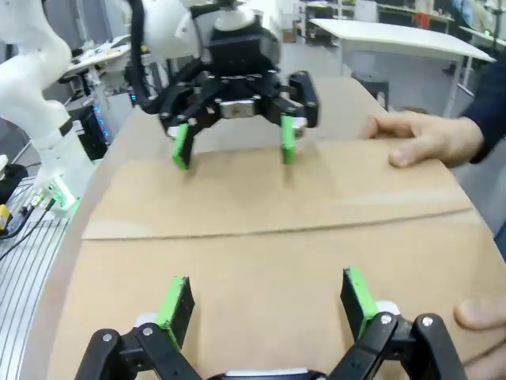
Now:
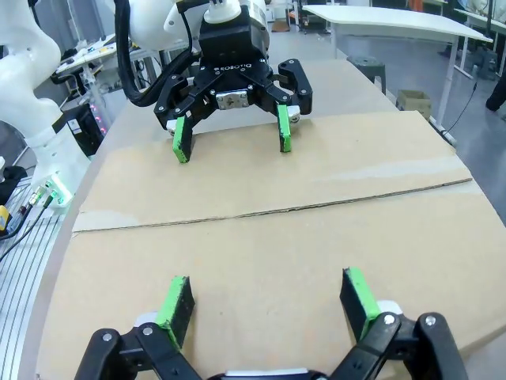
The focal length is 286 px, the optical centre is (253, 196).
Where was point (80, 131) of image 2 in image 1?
[83, 132]
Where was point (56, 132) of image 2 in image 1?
[62, 135]
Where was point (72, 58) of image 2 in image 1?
[78, 59]
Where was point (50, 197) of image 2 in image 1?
[52, 200]
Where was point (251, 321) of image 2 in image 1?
[263, 341]
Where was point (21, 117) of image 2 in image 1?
[28, 118]
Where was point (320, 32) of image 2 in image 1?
[326, 45]
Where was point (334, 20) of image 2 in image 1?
[340, 35]
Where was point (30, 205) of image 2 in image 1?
[32, 207]
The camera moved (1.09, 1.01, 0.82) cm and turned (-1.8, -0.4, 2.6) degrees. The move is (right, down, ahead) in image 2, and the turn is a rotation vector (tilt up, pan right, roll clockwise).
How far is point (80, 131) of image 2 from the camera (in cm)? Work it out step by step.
In image 1: (83, 132)
Lens distortion: too large to triangulate
Depth by eye ≈ 165.3 cm
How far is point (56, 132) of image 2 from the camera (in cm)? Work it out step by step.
In image 1: (62, 135)
Lens distortion: too large to triangulate
Depth by eye ≈ 52.5 cm
